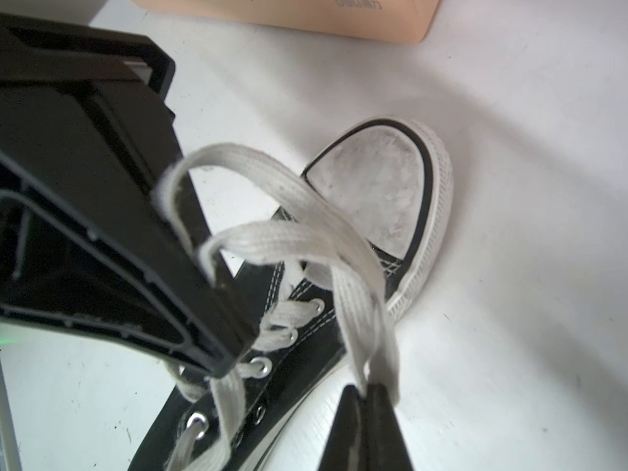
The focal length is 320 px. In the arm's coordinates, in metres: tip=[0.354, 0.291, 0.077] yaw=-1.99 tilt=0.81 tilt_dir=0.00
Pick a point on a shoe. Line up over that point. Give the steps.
Shoe: pixel (378, 174)
Where the gripper would land: (413, 367)
Gap right in the image ≈ -0.002 m
Gap up in the image ≈ 0.079 m
Image right, in the arm's axes = (cos(yaw), sin(yaw)) = (cos(-1.99), sin(-1.99)) = (-0.407, -0.913)
Image up, in the arm's axes = (-sin(yaw), cos(yaw)) = (0.913, -0.407)
Move = gap right · image right + gap up · image up = -0.002 · (-0.407, -0.913) + 0.079 · (0.913, -0.407) = (0.073, -0.030) m
Target = tip + move = (0.354, 0.291) + (0.073, -0.030) = (0.427, 0.261) m
Length of the move = √(0.073² + (-0.030)²) = 0.079 m
Lined up before the move (within 0.02 m)? 0.079 ≥ 0.02, so no
